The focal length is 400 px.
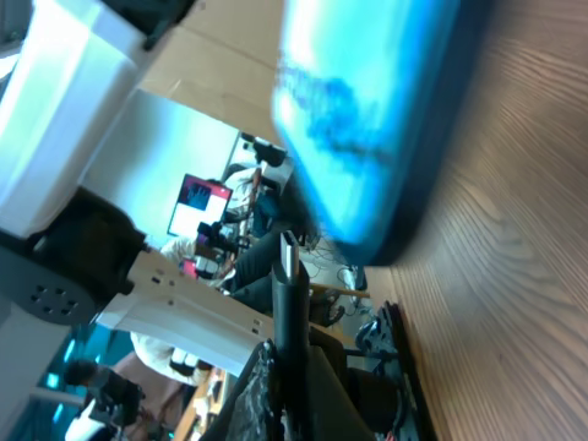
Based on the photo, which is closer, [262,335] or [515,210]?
[262,335]

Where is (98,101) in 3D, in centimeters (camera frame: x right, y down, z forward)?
(-11.1, -6.8, 22.6)

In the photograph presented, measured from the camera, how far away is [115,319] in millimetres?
323

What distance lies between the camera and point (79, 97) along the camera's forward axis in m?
0.23

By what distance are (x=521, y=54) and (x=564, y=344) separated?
1.203ft

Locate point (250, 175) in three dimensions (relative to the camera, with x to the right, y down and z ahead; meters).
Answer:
(-0.388, -0.401, 3.579)

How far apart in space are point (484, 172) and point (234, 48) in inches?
20.77

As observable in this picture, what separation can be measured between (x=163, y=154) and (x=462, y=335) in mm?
3553

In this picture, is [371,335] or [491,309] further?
[371,335]

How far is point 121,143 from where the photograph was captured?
358.8 cm

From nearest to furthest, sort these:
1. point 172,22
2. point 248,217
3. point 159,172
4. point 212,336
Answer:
point 172,22 → point 212,336 → point 248,217 → point 159,172

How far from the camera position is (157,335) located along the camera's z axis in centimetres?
34.8

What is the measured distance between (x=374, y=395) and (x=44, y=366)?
14.705 feet

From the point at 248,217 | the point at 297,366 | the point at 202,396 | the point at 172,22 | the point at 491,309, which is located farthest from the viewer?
the point at 248,217

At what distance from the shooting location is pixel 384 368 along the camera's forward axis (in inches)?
19.77

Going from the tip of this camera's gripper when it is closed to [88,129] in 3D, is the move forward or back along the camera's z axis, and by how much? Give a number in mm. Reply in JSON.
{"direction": "forward", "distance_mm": 143}

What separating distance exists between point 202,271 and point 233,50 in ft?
5.25

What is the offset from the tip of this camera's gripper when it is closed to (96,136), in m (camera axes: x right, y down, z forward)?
(-0.124, -0.086, 0.152)

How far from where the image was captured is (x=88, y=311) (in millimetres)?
307

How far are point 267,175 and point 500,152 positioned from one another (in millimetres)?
3172

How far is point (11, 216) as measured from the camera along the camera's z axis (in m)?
0.27

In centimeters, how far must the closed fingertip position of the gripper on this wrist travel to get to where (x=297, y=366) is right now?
1.6

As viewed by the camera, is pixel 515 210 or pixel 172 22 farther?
pixel 515 210

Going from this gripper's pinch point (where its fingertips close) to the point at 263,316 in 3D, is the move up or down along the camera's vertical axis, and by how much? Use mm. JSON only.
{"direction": "down", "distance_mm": 61}

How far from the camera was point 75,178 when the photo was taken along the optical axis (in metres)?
0.27

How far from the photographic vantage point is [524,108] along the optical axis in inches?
17.92

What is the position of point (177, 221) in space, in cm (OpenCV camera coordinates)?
(-78.5, 0.4, 268.6)
